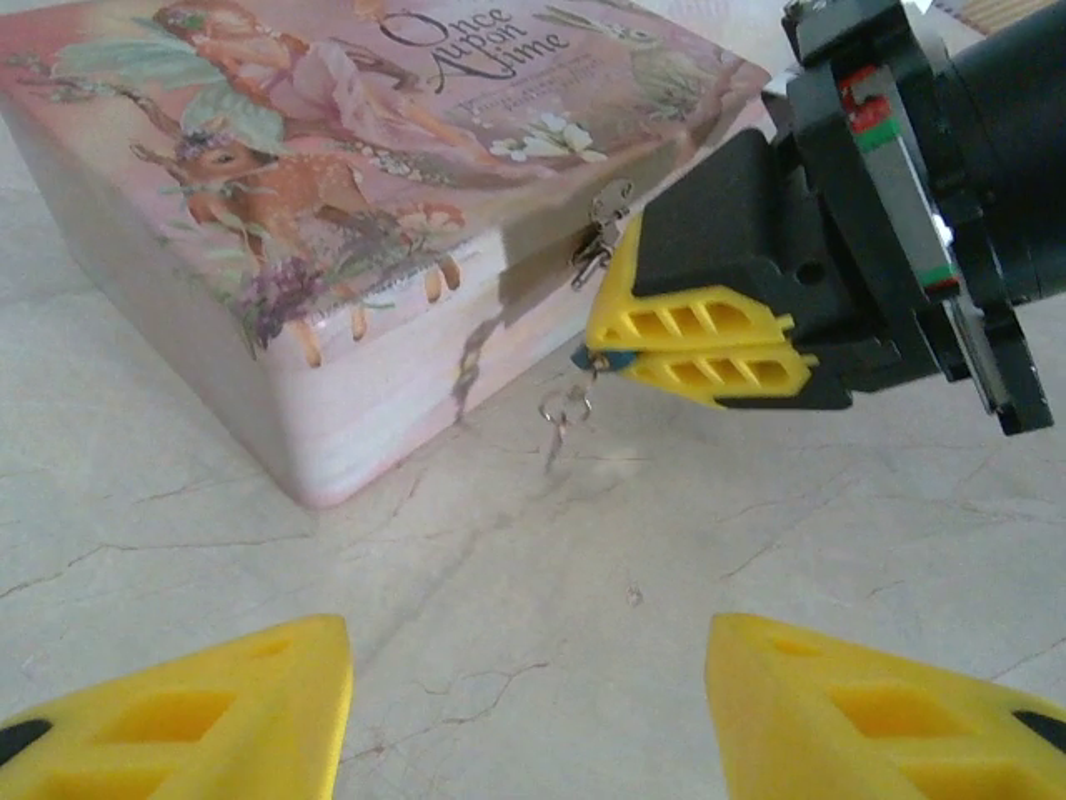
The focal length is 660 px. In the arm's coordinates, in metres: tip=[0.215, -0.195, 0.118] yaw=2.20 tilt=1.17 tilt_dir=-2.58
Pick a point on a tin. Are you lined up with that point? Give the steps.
Tin: at (333, 217)
Going straight down, the gripper lands at: (461, 790)
Error right in the image: about -0.050 m
Error up in the image: about 0.119 m
Image right, in the arm's axes = (cos(yaw), sin(yaw)) = (cos(2.20), sin(2.20)) = (-0.589, 0.808)
Image up, in the arm's axes = (-sin(yaw), cos(yaw)) = (-0.808, -0.589)
Move = error right * image right + error up * image up = -0.050 * (-0.589, 0.808) + 0.119 * (-0.808, -0.589) = (-0.067, -0.110) m
New position = tip + move = (0.215, -0.195) + (-0.067, -0.110) = (0.148, -0.305) m
Length of the move = sqrt((-0.067)^2 + (-0.110)^2) = 0.129 m
Lined up (within 0.02 m)? 0.129 >= 0.02, so no
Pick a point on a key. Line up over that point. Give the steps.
Key: at (562, 410)
Going straight down, the gripper lands at: (461, 790)
Error right in the image: about 0.032 m
Error up in the image: about 0.129 m
Image right, in the arm's axes = (cos(yaw), sin(yaw)) = (cos(2.20), sin(2.20)) = (-0.589, 0.808)
Image up, in the arm's axes = (-sin(yaw), cos(yaw)) = (-0.808, -0.589)
Move = error right * image right + error up * image up = 0.032 * (-0.589, 0.808) + 0.129 * (-0.808, -0.589) = (-0.123, -0.050) m
New position = tip + move = (0.215, -0.195) + (-0.123, -0.050) = (0.092, -0.245) m
Length of the move = sqrt((-0.123)^2 + (-0.050)^2) = 0.133 m
Lined up already (within 0.02 m)? 0.133 >= 0.02, so no
